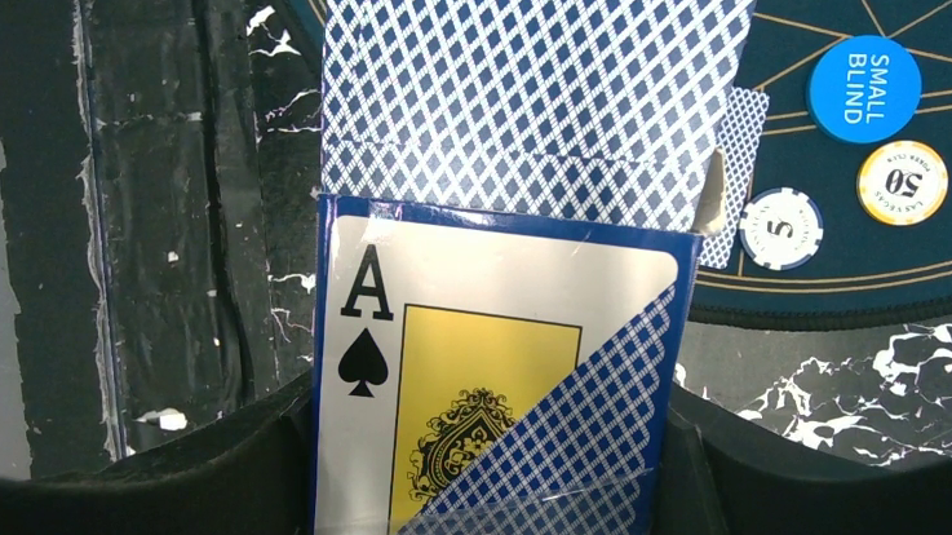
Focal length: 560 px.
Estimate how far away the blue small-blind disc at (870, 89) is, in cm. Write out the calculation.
True span: about 5.0 cm
Endpoints: (809, 89), (920, 89)
Span in pixels = 920 - 809 = 111 px
Depth = focal length * true span / span in pixels = 560 * 5.0 / 111 = 25.2 cm
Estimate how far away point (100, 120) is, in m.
0.30
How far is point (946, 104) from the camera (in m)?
0.26
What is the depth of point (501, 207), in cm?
9.3
